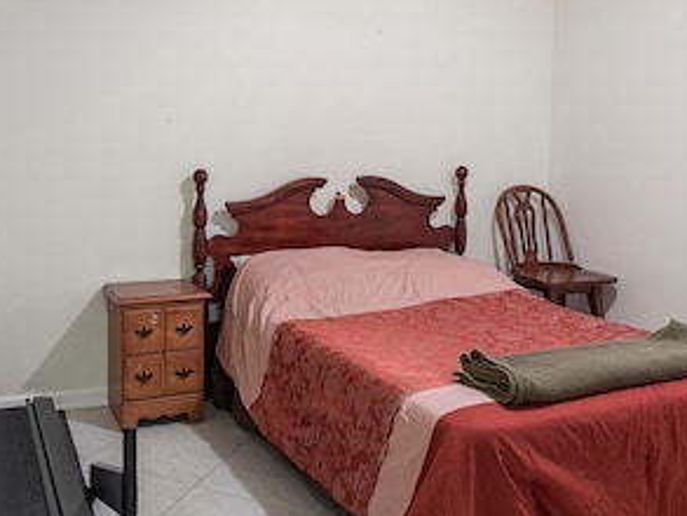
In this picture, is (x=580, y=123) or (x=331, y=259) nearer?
(x=331, y=259)

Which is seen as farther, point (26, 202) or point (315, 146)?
point (315, 146)

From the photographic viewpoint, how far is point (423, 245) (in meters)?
4.16

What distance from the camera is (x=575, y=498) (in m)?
2.13

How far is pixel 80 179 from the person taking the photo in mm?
3289

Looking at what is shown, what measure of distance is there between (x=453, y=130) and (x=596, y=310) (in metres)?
1.27

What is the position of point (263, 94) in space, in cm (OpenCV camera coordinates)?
(-43, -88, 366)

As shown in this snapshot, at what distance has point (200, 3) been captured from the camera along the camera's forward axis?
342 cm

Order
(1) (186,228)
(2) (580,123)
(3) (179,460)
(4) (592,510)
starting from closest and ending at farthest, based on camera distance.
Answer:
(4) (592,510) → (3) (179,460) → (1) (186,228) → (2) (580,123)

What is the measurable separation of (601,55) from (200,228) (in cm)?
253

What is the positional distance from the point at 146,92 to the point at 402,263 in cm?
154

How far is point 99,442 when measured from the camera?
3122 mm

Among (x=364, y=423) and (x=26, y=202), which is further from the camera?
(x=26, y=202)

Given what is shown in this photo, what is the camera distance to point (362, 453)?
7.73ft

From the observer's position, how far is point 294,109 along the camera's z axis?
3.76 m

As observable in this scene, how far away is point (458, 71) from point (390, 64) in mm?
470

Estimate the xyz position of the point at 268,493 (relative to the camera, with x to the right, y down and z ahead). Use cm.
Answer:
(-31, 89, 282)

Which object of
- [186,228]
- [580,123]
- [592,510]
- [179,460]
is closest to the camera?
[592,510]

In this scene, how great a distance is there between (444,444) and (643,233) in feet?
8.20

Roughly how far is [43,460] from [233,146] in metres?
1.90

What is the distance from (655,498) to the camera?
2306mm

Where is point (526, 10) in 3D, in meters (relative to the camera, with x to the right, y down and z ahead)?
(1.12, -1.55, 4.41)

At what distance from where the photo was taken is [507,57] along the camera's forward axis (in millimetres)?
4391
